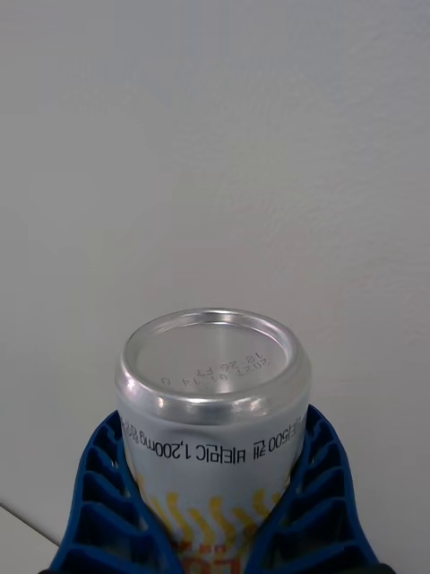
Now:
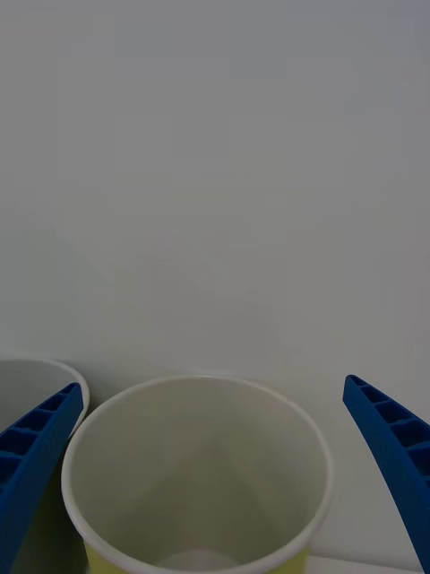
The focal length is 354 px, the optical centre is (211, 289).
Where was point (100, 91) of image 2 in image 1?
out of view
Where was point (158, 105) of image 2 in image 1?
out of view
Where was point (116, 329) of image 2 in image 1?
out of view
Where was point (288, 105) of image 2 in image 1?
out of view
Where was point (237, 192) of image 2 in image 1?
out of view
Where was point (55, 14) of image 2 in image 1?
out of view
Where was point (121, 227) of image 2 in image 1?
out of view
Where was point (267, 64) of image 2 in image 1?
out of view
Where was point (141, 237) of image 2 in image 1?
out of view
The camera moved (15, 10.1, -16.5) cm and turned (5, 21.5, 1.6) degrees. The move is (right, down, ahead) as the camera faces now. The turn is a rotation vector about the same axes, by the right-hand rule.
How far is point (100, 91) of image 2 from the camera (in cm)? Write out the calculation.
In image 1: out of view, so can't triangulate
Estimated depth ≈ 29.9 cm
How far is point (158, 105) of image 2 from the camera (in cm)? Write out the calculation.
In image 1: out of view, so can't triangulate
Estimated depth ≈ 29.4 cm
